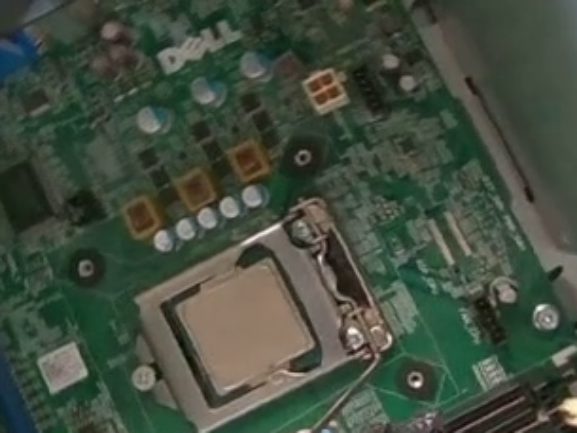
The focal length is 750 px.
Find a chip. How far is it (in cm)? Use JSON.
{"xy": [21, 193], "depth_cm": 23.2}
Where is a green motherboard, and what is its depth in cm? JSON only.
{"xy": [241, 246], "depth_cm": 22.7}
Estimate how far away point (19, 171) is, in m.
0.233
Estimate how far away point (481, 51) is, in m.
0.206
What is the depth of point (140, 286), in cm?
23.0
